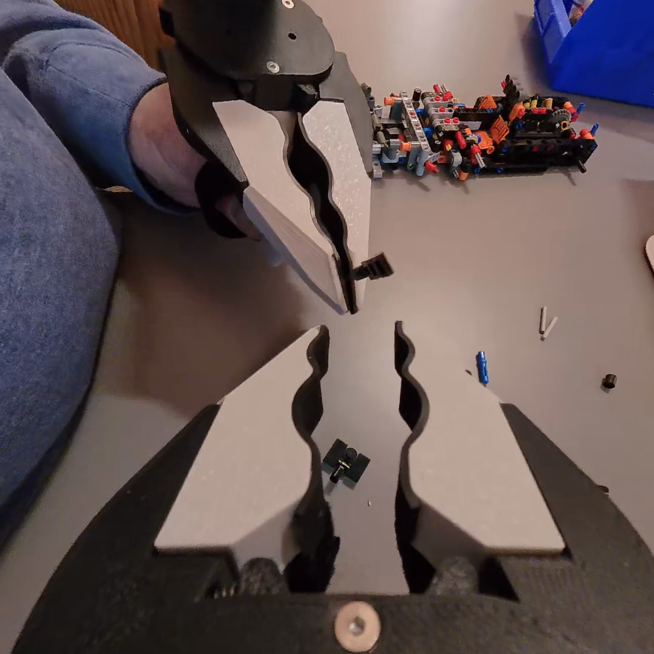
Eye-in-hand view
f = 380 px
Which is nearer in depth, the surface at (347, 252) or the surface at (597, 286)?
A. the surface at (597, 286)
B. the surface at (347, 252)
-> B
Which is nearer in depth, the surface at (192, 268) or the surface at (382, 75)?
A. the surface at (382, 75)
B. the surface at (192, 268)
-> B
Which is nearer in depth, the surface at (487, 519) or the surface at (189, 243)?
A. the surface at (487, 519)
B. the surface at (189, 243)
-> A
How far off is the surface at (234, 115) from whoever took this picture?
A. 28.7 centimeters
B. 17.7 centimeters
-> B
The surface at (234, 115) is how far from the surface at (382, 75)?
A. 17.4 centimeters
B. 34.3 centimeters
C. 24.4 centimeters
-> B
